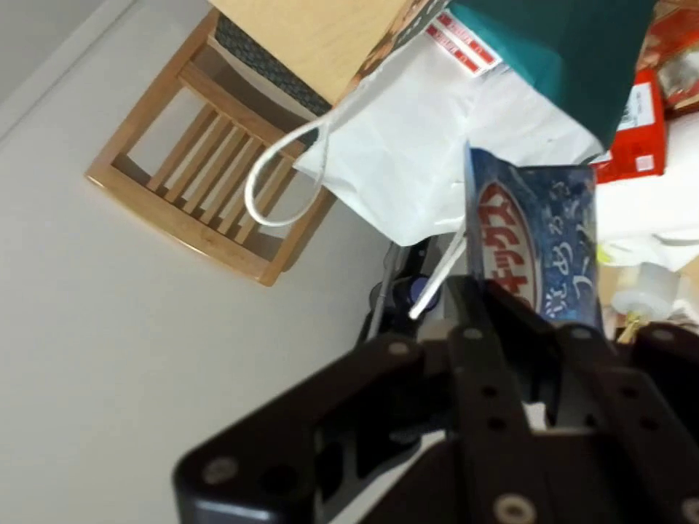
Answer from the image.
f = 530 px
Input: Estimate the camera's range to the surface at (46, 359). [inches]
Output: 45.4 inches.
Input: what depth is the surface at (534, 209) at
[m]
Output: 0.188 meters.
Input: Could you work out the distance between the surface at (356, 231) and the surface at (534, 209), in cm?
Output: 130.5 centimeters.
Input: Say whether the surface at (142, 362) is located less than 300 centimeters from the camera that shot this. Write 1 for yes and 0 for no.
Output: 1
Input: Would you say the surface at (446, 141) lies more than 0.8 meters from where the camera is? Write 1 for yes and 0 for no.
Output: 0
